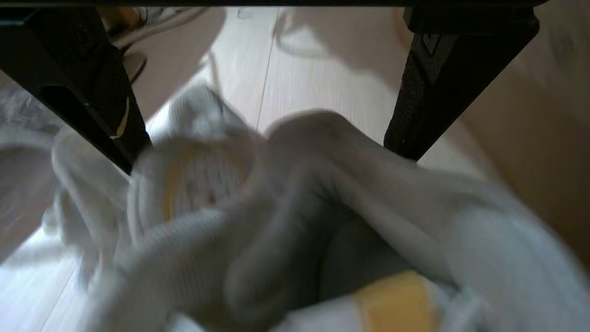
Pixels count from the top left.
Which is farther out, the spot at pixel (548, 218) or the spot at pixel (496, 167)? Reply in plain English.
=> the spot at pixel (496, 167)
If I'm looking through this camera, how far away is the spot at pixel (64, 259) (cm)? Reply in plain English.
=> About 32.1 centimeters.
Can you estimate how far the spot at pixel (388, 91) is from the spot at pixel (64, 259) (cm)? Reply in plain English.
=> That's roughly 38.7 centimeters.
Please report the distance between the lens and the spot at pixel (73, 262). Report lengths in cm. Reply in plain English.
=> The spot at pixel (73, 262) sits about 30.9 centimeters away.
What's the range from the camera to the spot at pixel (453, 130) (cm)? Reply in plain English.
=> 22.6 centimeters, roughly.
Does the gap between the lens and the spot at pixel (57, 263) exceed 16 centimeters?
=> Yes.
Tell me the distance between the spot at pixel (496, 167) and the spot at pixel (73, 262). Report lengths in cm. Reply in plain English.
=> Around 39.4 centimeters.
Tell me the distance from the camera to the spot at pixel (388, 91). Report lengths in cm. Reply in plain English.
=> Roughly 29.0 centimeters from the viewpoint.
